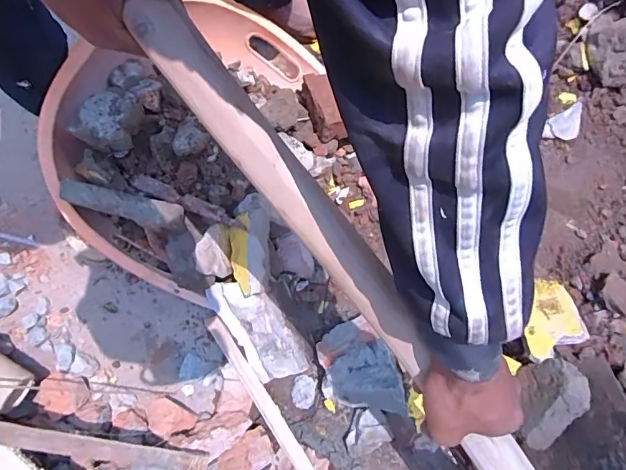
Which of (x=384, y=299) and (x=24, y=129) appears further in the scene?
(x=24, y=129)

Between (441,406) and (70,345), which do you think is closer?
(441,406)

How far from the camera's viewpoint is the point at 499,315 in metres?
0.241

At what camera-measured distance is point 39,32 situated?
0.570 m

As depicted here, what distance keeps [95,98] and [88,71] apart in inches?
2.75

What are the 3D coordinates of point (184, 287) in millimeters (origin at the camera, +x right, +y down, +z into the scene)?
(-168, 68, 610)

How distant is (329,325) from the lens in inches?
25.72

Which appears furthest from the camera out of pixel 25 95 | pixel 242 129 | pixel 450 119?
pixel 25 95

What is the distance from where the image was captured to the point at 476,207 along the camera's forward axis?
0.667 feet

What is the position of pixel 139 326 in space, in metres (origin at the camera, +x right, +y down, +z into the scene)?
(-0.242, 0.128, 0.649)

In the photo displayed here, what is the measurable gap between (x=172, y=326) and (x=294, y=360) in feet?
0.613

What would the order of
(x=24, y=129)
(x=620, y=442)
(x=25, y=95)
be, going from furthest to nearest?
(x=24, y=129) > (x=25, y=95) > (x=620, y=442)

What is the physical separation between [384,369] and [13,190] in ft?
2.002

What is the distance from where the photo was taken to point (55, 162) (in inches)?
22.80

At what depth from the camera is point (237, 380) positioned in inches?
23.50

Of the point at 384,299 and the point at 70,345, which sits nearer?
the point at 384,299

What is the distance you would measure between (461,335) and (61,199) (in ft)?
1.652

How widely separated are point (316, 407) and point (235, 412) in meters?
0.106

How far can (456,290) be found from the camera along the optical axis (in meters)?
0.236

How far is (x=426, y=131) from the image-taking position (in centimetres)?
18.5

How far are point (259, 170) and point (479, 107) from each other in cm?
16.0

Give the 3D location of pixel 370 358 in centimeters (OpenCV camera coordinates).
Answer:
(7.0, 15.0, 56.5)

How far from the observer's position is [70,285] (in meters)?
0.664
